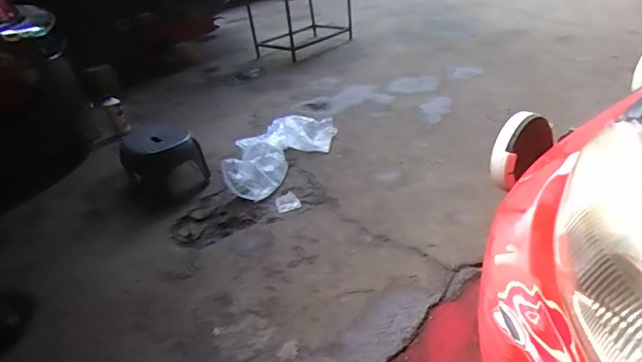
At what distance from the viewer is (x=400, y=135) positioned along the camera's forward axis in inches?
74.00

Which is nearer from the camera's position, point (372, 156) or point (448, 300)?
point (448, 300)

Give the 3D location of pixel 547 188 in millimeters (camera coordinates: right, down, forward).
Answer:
(347, 11, 672)

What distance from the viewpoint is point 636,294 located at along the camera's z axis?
1.179 feet

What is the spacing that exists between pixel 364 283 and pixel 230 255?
415mm

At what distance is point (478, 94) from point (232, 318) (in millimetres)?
1817

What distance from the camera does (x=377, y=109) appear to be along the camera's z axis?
223.8 cm

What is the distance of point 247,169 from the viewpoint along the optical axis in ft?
5.43

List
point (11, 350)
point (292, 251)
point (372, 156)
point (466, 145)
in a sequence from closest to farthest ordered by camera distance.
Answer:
point (11, 350) → point (292, 251) → point (372, 156) → point (466, 145)

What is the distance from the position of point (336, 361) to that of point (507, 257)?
56.3 centimetres

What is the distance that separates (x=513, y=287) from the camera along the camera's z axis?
506mm

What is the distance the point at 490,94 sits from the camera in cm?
234.2

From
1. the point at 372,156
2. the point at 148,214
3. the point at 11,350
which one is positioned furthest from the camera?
the point at 372,156

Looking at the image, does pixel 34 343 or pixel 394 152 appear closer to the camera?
pixel 34 343

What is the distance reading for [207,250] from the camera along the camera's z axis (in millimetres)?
1359

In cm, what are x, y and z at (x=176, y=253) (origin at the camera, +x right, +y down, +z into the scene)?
(-44.6, 22.3, 135.7)

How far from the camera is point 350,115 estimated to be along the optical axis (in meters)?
2.24

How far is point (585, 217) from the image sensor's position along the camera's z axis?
0.47 metres

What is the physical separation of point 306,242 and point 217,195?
0.44 m

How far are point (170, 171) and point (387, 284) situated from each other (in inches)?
36.55

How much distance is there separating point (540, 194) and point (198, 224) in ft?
3.66

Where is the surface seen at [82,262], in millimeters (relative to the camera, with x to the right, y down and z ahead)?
(-713, 243, 1313)

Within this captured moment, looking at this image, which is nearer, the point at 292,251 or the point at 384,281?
the point at 384,281
